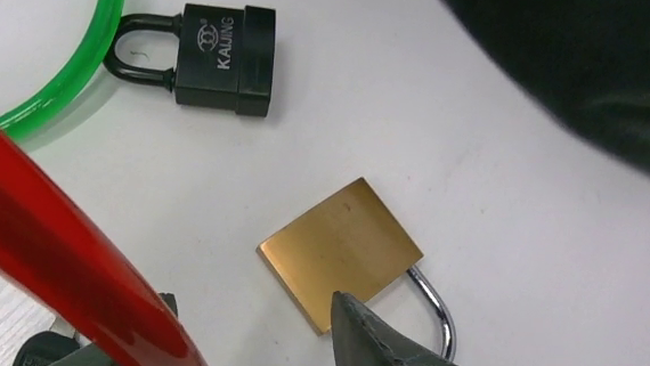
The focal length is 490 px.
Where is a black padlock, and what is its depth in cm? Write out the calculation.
Position in the image: (220, 76)
Edge pixels: (185, 104), (195, 4)
Size in the image = √((195 - 185)² + (104 - 4)²) = 100 px
True size ≈ 5.2 cm
Distance = focal length · true size / size in the image = 490 · 5.2 / 100 = 25.5 cm
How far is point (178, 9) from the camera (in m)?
0.28
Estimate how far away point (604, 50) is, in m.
0.26
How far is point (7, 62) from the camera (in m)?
0.25
